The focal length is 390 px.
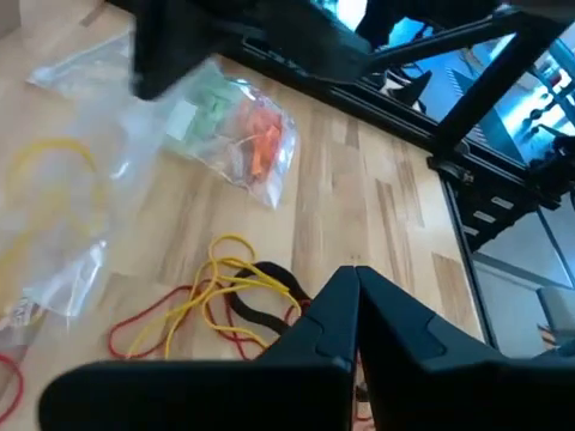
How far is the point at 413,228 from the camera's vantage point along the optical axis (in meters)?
0.463

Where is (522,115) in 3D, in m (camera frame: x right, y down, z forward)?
(2.241, -0.955, 3.497)

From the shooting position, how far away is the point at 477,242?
727 millimetres

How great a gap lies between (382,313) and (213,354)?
0.226 m

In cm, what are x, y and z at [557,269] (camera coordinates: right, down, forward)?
(162.7, 32.9, 218.4)

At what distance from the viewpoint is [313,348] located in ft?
0.199

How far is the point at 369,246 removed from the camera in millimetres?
410

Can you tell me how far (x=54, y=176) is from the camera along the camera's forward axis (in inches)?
12.23

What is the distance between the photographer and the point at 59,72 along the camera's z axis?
379mm

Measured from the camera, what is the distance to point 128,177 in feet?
1.110

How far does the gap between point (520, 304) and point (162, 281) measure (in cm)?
199.8

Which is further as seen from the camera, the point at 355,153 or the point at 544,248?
the point at 544,248

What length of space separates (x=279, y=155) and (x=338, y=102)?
0.600ft

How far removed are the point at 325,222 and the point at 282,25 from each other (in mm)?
262

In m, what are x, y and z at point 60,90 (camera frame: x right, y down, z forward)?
(-0.202, -0.112, 0.366)

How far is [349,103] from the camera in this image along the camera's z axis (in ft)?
1.827

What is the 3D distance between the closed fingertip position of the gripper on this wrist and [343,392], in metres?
0.076

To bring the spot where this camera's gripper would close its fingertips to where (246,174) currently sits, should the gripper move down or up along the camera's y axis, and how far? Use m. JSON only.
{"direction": "up", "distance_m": 0.061}

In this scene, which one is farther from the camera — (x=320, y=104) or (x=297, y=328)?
(x=320, y=104)

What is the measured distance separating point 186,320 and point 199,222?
9.0cm

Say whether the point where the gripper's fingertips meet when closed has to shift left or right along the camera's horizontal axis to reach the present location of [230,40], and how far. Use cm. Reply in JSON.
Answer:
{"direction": "left", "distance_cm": 5.1}

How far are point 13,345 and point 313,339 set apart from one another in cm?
23.9

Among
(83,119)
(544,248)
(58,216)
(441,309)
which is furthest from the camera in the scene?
(544,248)

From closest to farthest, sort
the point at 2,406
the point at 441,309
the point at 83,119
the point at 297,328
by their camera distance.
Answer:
the point at 297,328 → the point at 2,406 → the point at 83,119 → the point at 441,309

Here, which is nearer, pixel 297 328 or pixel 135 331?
pixel 297 328

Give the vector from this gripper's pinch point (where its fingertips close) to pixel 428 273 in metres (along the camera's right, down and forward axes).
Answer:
(0.137, 0.045, 0.313)

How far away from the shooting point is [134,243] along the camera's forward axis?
303 mm
